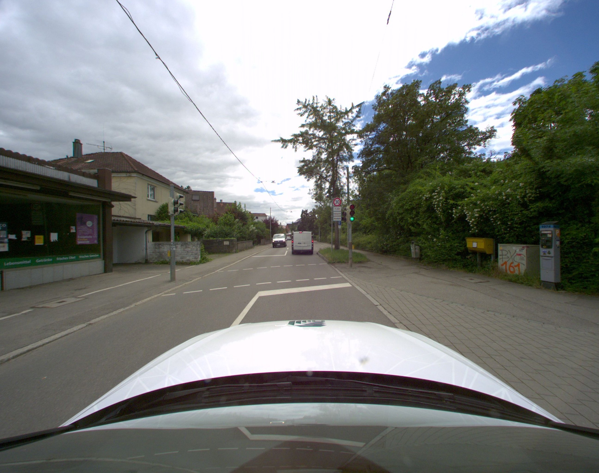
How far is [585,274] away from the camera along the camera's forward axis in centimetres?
601

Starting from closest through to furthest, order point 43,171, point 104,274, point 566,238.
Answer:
point 566,238
point 43,171
point 104,274

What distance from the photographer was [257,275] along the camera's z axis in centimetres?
887

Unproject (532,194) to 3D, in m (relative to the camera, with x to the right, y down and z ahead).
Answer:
(7.34, -1.30, 7.18)

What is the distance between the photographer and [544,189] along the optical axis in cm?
664

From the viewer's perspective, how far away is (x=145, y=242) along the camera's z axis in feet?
43.3

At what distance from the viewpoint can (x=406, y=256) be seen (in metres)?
13.3

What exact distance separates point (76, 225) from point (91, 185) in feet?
6.19

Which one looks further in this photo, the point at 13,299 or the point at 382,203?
the point at 382,203

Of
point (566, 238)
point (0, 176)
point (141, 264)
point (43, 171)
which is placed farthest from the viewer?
point (141, 264)

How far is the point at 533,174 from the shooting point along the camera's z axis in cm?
660

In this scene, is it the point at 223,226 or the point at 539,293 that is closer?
the point at 539,293

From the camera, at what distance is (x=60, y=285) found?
729 centimetres

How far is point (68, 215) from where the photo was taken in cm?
964

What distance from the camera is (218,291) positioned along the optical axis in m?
6.51

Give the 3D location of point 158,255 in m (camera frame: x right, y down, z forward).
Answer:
(-8.67, 1.20, 13.36)

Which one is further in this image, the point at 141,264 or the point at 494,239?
the point at 141,264

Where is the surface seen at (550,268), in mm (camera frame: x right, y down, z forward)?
(6825, 915, 6196)

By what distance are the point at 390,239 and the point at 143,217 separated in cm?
2163

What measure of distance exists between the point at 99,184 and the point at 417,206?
47.6 ft

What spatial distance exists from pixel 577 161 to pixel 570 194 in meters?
1.43

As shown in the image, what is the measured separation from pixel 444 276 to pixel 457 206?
3.09 m

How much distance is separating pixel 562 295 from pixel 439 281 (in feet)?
9.06
